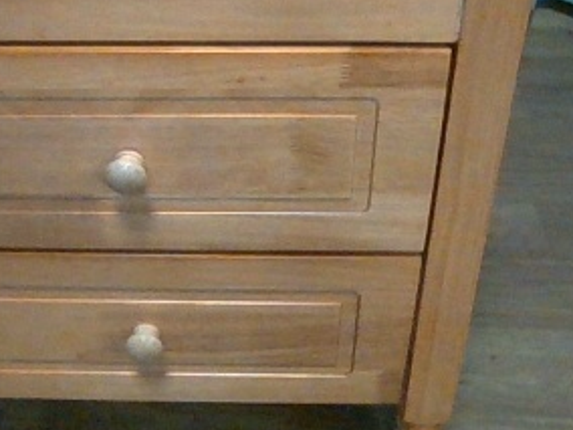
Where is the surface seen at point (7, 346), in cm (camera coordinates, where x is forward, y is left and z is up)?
(57.5, 20.1, -9.4)

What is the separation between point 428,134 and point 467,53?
5.4 cm

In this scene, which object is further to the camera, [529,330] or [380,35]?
[529,330]

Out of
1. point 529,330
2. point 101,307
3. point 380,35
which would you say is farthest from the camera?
point 529,330

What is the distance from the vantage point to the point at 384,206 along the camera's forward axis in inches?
19.85

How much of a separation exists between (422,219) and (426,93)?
0.292 feet

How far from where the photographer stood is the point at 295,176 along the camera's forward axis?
1.606 feet

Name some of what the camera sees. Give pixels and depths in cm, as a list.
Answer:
- honey-brown wooden cabinet (116, 105): 45.7 cm
- round knob (128, 170): 46.3 cm

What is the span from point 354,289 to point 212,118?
0.528 ft

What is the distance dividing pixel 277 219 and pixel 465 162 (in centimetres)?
11.9

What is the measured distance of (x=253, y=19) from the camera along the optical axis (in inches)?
16.92

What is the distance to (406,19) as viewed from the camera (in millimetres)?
432

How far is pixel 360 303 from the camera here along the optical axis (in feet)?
1.82

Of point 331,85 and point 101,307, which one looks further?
point 101,307

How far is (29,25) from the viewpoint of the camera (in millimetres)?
427

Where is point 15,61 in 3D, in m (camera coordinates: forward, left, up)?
(0.438, 0.153, 0.086)

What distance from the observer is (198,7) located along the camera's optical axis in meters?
0.42

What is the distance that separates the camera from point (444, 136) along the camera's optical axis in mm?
476
